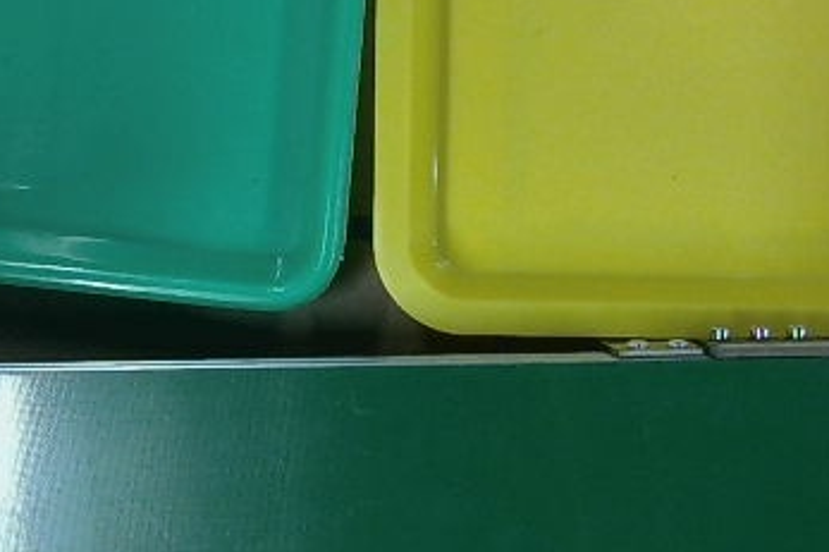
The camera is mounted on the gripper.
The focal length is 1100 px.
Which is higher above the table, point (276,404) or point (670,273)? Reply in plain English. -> It's point (276,404).
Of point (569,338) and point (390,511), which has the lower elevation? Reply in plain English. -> Point (569,338) is lower.
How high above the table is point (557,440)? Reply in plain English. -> Its height is 0.07 m.
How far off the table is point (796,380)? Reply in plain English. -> Its height is 0.07 m.
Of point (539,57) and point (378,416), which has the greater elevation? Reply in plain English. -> Point (378,416) is higher.
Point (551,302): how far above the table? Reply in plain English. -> Its height is 0.03 m.
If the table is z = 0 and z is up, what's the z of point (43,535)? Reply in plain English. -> It's 0.07 m up.
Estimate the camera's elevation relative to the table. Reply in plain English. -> It's 0.47 m up.
